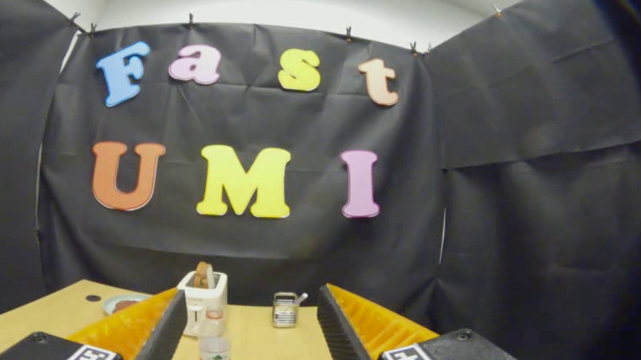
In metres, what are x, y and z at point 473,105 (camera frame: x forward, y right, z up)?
(1.061, 0.708, 0.371)

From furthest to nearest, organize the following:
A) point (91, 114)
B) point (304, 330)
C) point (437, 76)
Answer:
point (437, 76) > point (91, 114) > point (304, 330)

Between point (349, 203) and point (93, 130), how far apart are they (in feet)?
3.806

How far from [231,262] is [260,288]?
0.157 m

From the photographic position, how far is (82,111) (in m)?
0.855

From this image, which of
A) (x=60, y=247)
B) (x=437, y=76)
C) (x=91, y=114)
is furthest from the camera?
(x=437, y=76)

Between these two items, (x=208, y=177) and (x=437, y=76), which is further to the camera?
(x=437, y=76)

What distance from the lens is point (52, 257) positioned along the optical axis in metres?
0.712

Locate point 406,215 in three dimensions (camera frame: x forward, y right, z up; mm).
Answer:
(1151, 380, -170)

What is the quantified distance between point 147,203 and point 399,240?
1039 mm

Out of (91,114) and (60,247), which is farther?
(91,114)

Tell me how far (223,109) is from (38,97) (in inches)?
35.49

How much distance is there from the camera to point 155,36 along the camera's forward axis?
102.3 cm

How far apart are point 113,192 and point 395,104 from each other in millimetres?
1311

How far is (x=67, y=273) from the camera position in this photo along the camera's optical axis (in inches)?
28.73

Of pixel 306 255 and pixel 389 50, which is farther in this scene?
pixel 389 50

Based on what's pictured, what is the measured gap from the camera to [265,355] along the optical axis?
0.497m

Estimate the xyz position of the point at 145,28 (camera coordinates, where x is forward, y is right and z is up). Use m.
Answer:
(1.009, -0.836, 0.936)

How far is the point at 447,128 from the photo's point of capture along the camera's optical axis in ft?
3.974

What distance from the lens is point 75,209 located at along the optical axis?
2.568 feet

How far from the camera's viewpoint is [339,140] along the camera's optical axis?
44.62 inches

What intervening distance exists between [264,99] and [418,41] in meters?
1.090

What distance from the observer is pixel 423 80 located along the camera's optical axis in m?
1.295
